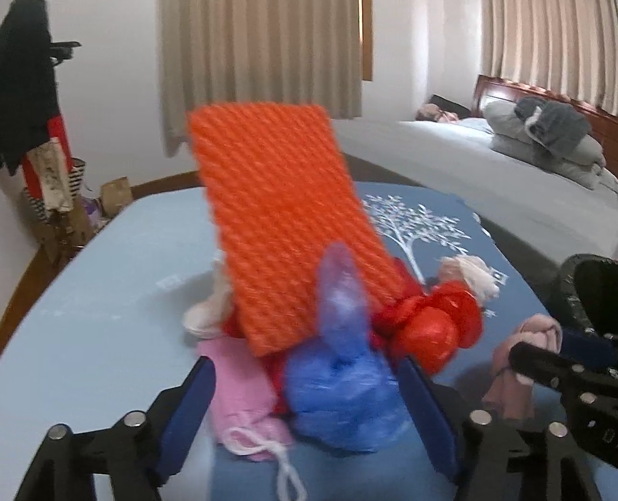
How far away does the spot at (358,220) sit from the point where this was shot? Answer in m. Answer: about 0.178 m
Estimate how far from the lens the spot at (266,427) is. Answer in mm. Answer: about 134 mm
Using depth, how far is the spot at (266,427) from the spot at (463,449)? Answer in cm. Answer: about 11.0 cm
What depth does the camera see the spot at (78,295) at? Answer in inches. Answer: about 9.8 in
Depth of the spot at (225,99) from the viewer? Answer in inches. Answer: about 69.8 in
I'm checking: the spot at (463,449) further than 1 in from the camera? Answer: yes
